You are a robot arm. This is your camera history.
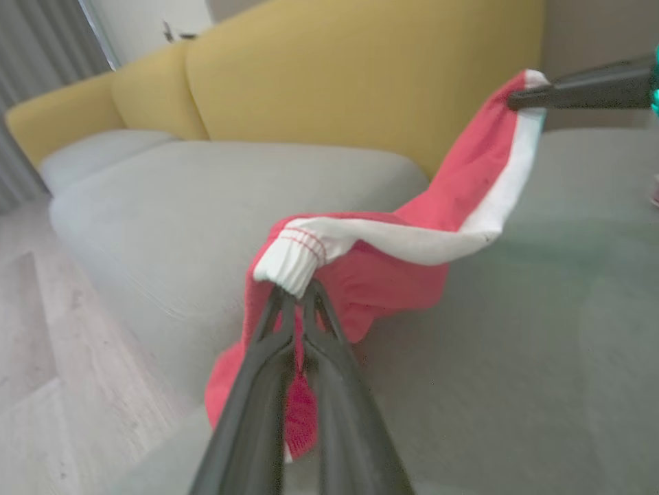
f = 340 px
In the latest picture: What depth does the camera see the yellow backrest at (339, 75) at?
77.0 cm
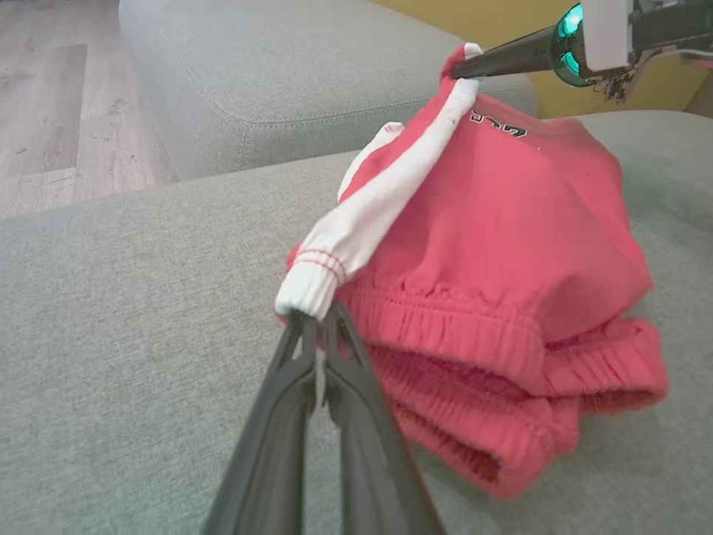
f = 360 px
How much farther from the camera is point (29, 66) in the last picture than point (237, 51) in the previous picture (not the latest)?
35.1 cm
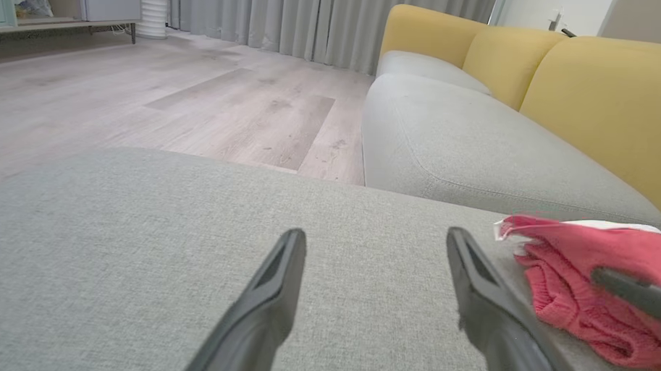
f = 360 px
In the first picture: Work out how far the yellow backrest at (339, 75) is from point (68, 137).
214.8 cm
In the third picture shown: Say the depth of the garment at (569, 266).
24.1 cm
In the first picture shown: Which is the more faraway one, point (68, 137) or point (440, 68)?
Point (68, 137)
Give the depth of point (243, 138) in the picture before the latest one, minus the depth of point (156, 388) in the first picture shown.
-30.7 cm
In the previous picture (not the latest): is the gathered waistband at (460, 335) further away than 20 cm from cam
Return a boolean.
False
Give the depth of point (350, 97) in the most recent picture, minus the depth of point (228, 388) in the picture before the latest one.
236.4 cm
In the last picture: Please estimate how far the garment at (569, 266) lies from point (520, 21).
285.0 cm
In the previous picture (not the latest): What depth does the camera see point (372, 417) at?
6.8 cm
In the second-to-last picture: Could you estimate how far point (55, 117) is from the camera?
104.6 cm
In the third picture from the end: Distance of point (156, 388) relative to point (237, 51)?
95.5 cm
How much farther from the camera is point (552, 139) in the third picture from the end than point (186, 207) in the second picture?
31.6 cm
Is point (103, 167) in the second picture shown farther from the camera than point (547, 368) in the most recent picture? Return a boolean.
True
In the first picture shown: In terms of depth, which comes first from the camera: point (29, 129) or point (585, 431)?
Point (585, 431)
